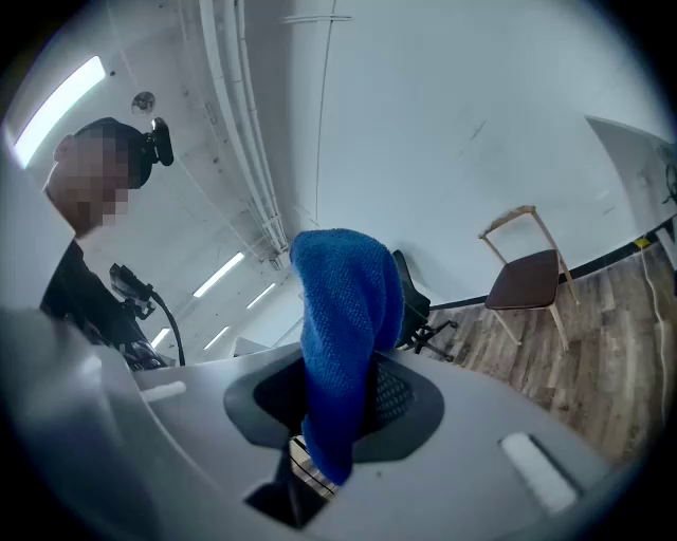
Input: Work out whether the cloth at x=344, y=316 or the point at x=306, y=224 is the more distant one.
Output: The point at x=306, y=224
Input: Work out whether the point at x=360, y=133 or the point at x=444, y=182 is the more distant one.
Output: The point at x=360, y=133
Input: Work out whether the point at x=450, y=166 or the point at x=302, y=116 is the more distant one.
Output: The point at x=302, y=116
Input: Work out whether the point at x=432, y=324 or the point at x=404, y=174 is the more distant one.
Output: The point at x=432, y=324
Input: Estimate how far the point at x=450, y=166 lies from the cloth at x=344, y=316 in the physical scene. Answer in cm.
Output: ~113.5 centimeters
